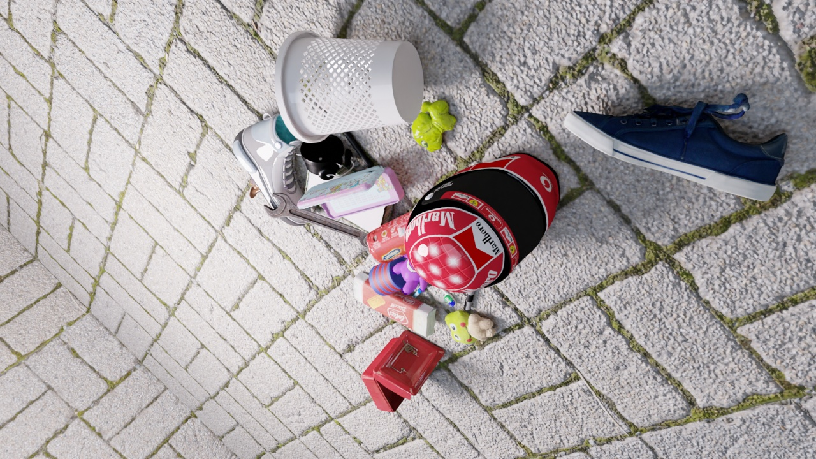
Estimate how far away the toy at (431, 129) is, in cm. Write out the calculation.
Edges: (446, 101), (419, 144)
Actual span ≈ 9.3 cm
Span in the image = √((446 - 419)² + (144 - 101)²) = 51 px
Focal length ≈ 580 px
Depth = focal length × actual span / span in the image = 580 × 9.3 / 51 = 105.8 cm
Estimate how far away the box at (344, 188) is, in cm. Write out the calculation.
Edges: (297, 206), (399, 181)
Actual span ≈ 21.0 cm
Span in the image = √((399 - 297)² + (206 - 181)²) = 105 px
Depth = focal length × actual span / span in the image = 580 × 21.0 / 105 = 116.0 cm
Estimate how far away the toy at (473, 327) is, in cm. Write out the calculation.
Edges: (446, 324), (494, 324)
Actual span ≈ 10.7 cm
Span in the image = 494 - 446 = 48 px
Depth = focal length × actual span / span in the image = 580 × 10.7 / 48 = 129.3 cm
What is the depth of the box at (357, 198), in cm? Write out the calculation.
Edges: (297, 206), (397, 176)
Actual span ≈ 22.6 cm
Span in the image = √((397 - 297)² + (206 - 176)²) = 104 px
Depth = focal length × actual span / span in the image = 580 × 22.6 / 104 = 126.0 cm
